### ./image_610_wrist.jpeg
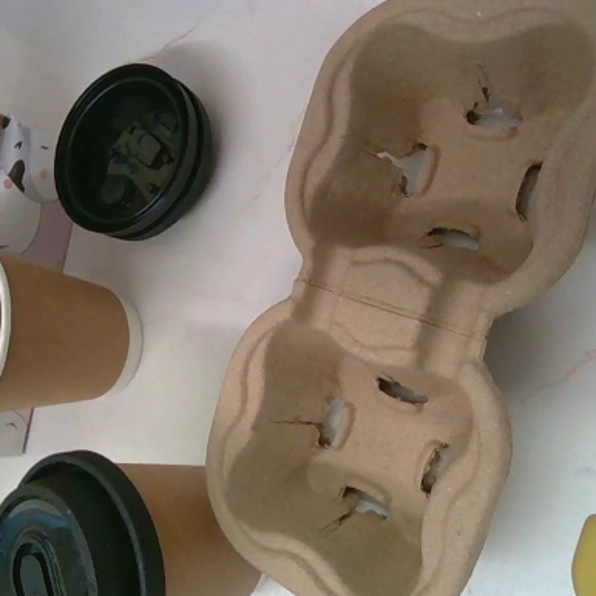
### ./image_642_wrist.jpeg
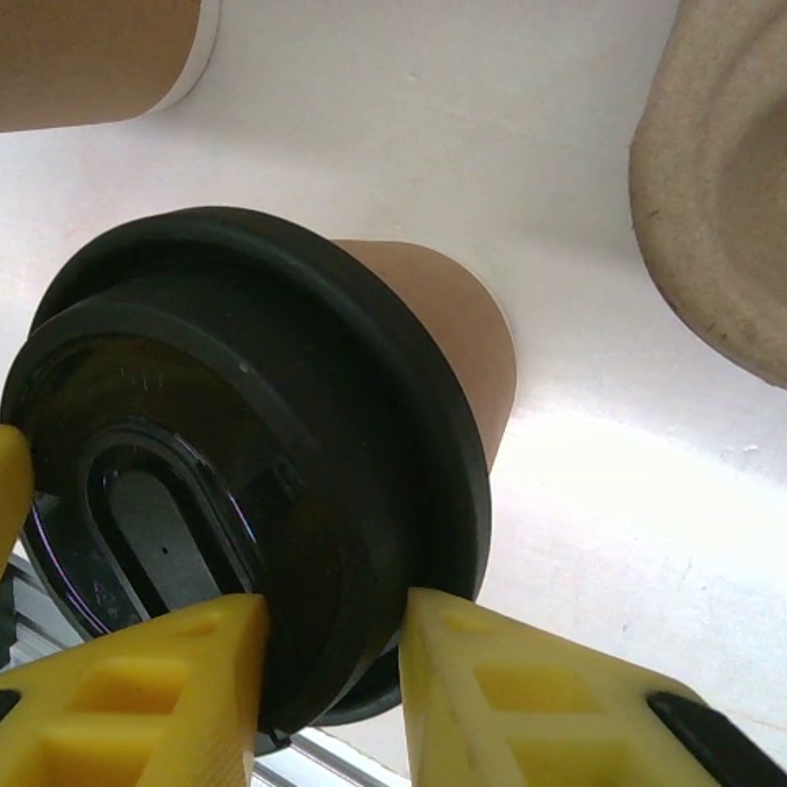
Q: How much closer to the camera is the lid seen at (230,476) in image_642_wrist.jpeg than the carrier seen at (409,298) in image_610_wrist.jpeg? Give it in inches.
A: 4.3 inches
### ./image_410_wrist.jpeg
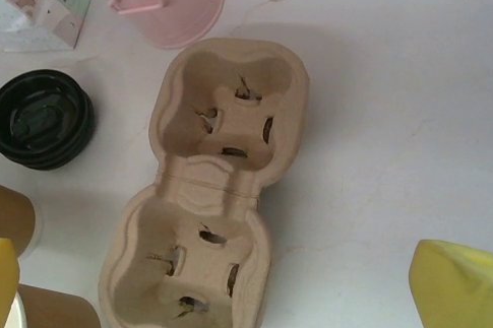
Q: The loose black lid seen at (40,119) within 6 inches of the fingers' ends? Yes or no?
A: no
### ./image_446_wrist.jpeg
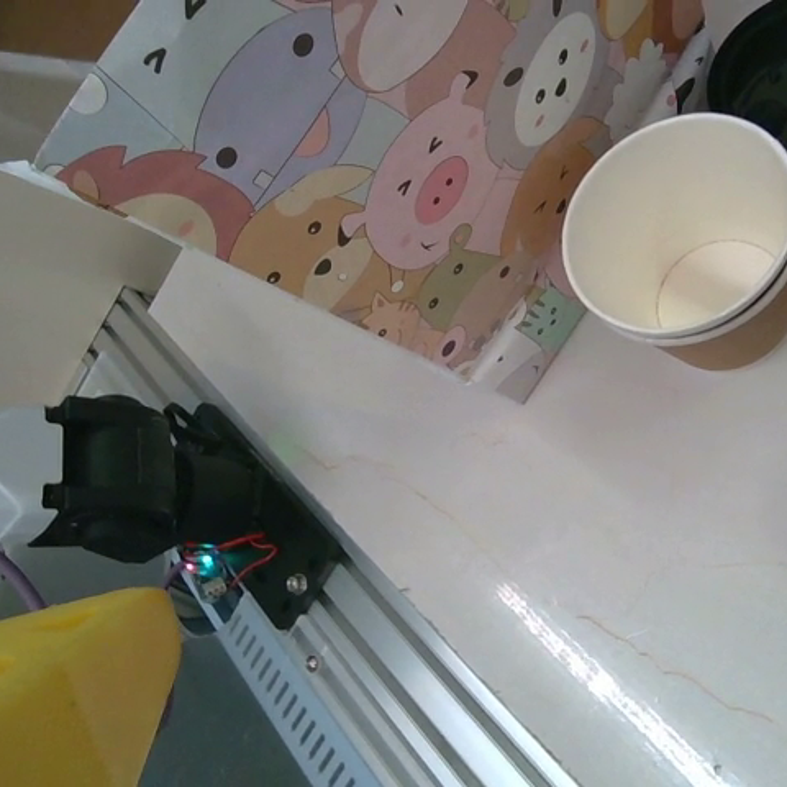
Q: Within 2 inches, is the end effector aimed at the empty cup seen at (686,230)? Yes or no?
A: no
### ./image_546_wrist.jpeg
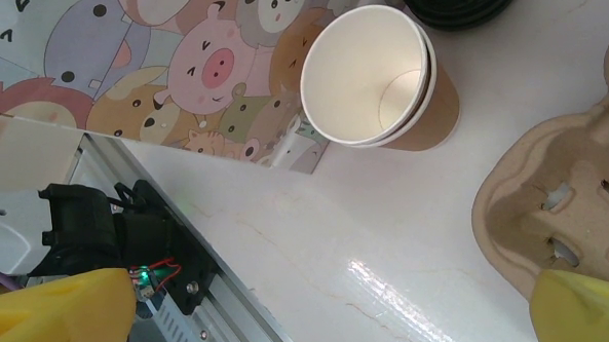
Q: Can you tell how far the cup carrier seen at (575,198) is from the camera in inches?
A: 9.8 inches
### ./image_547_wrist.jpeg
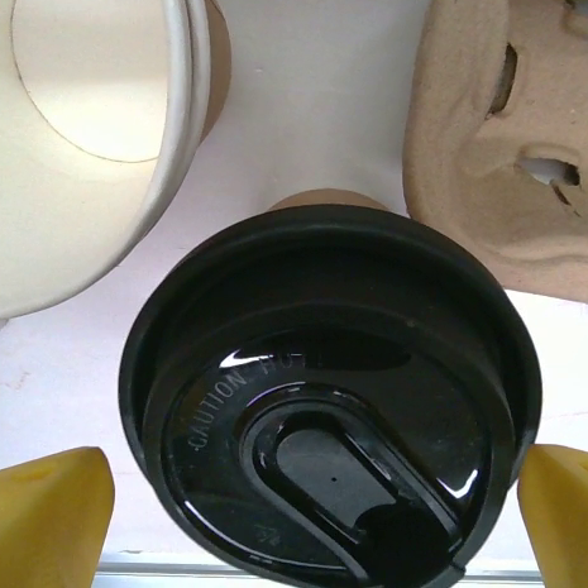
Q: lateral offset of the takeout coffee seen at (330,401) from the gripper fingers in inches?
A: 0.1 inches to the right
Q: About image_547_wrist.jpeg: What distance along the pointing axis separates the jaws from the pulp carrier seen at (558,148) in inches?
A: 3.7 inches
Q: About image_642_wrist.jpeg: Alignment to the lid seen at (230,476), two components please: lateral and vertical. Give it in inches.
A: 0.5 inches to the left; 1.0 inches up
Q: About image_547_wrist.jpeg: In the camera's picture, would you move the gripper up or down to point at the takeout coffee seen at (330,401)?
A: up
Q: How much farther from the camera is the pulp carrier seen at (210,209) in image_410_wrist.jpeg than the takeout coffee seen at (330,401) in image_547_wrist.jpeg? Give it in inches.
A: 6.6 inches
